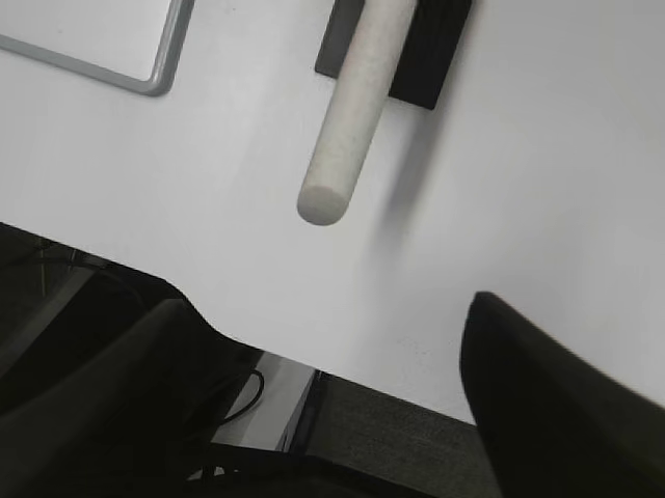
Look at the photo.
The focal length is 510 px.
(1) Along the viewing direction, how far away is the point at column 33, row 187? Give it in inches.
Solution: 13.5in.
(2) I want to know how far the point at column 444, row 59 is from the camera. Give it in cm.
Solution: 31.2cm.
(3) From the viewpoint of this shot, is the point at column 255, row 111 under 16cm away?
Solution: No.
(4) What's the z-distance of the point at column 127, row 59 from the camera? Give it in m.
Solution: 0.322m.
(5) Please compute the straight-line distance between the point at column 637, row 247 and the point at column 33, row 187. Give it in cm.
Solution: 39.3cm.
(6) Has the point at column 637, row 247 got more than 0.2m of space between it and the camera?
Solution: Yes.
